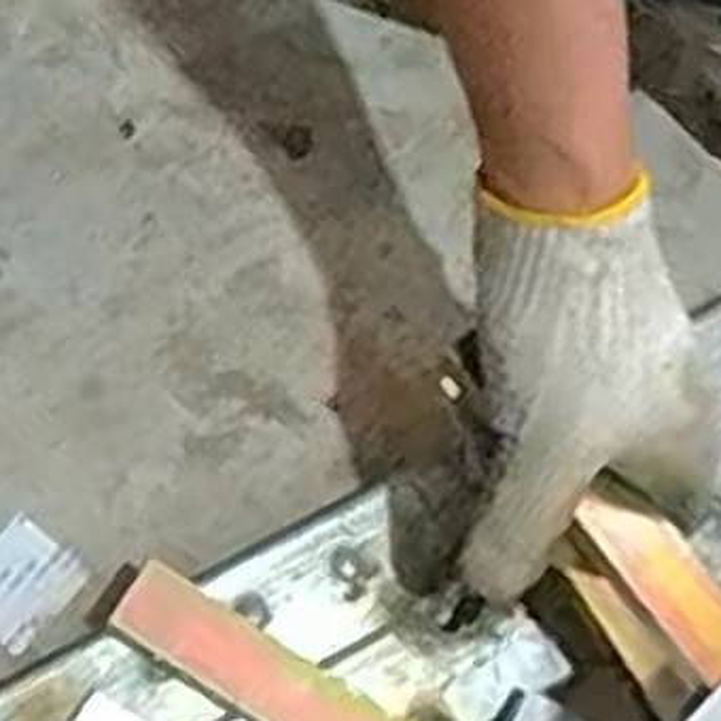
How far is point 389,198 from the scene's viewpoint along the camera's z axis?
2.092ft

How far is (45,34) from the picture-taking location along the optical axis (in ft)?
2.065

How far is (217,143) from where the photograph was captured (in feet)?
2.077

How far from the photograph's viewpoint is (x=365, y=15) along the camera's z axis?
655 mm

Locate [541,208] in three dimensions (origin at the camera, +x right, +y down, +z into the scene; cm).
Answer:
(5.4, -4.6, 43.6)

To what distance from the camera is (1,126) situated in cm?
61.5

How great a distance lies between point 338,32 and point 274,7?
0.106 ft

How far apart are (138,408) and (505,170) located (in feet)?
0.728

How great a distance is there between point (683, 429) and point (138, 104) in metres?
0.294

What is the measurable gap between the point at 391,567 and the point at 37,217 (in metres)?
0.215

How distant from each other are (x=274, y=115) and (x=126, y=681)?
0.855 feet

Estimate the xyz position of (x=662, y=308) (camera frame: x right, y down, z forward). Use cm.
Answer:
(9.4, -1.7, 46.0)

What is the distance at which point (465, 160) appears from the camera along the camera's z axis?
0.644 meters

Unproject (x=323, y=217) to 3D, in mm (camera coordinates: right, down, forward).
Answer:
(-17, -64, 631)

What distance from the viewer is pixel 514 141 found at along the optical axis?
431mm

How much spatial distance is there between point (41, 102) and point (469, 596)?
28.4 cm

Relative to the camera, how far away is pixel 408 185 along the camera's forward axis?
0.641 meters

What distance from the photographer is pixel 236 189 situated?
627 mm
